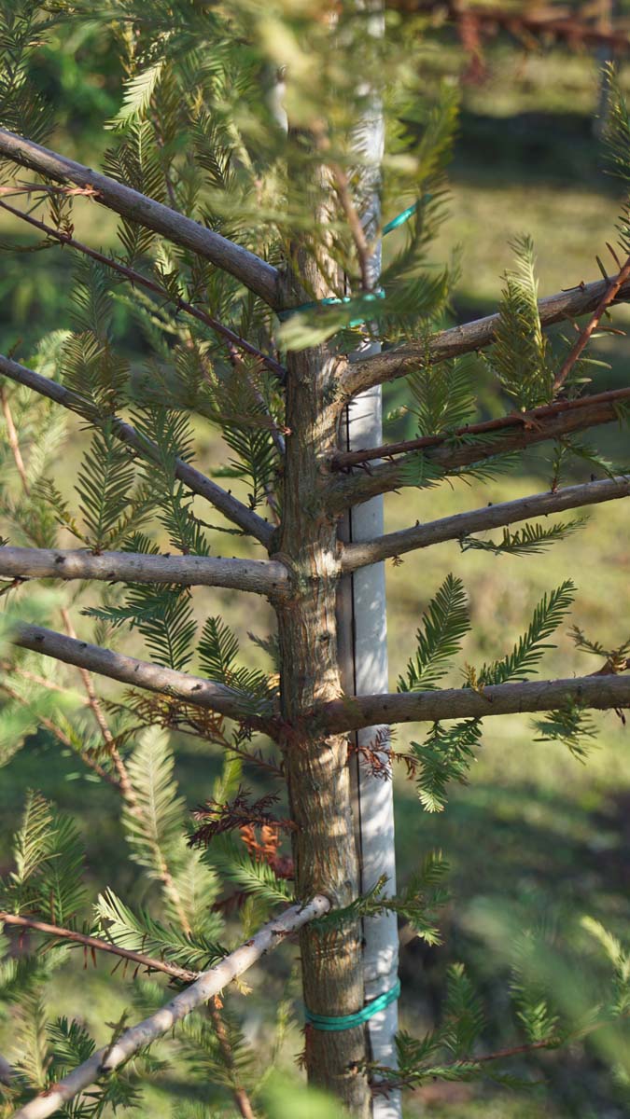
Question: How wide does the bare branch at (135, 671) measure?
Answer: Close to 0.02 metres.

